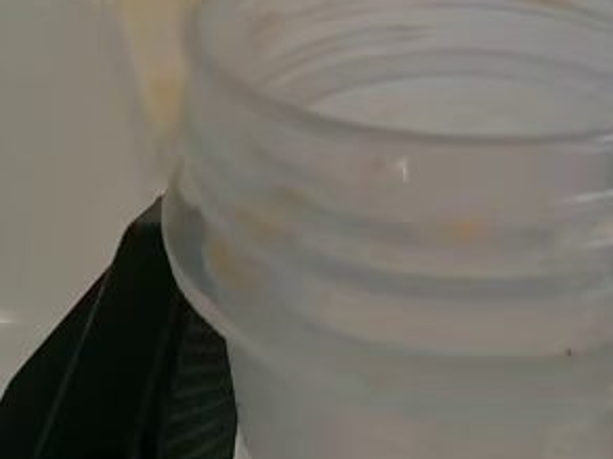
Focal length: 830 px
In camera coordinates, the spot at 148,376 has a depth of 0.065 meters.
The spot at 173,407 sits 0.066 meters from the camera.
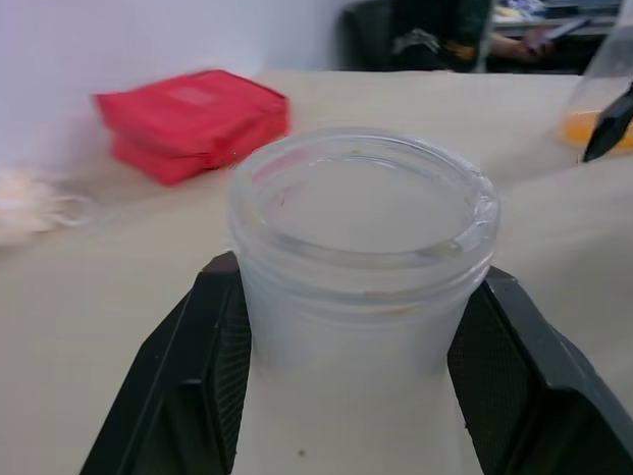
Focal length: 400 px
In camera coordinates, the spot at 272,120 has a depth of 0.580 meters.
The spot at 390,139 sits 0.090 meters from the camera.
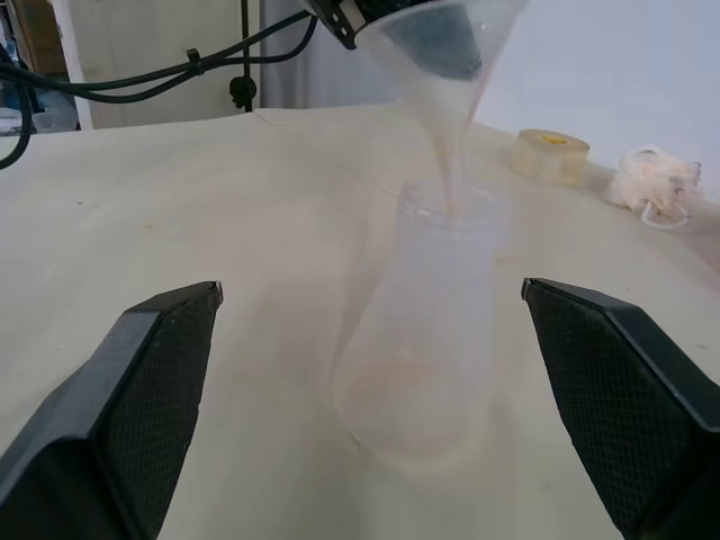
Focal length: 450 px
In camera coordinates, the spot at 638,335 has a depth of 0.068 meters.
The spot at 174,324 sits 0.076 meters from the camera.
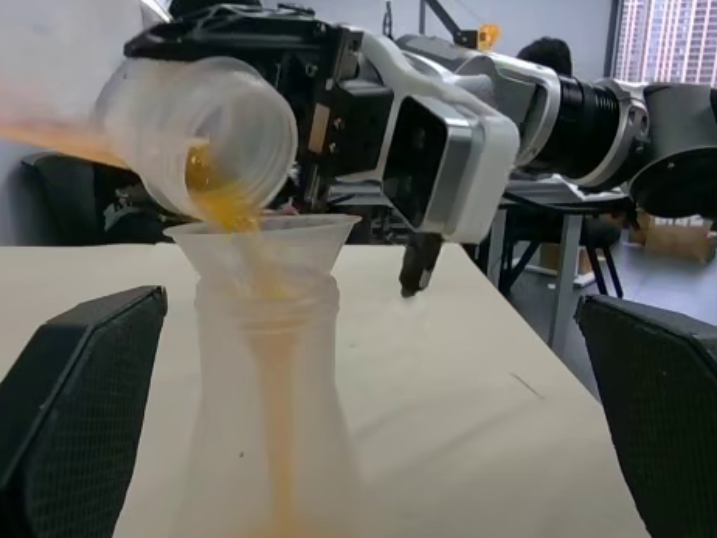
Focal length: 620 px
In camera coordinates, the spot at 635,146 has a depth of 0.358 meters.
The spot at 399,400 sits 0.395 meters from the camera.
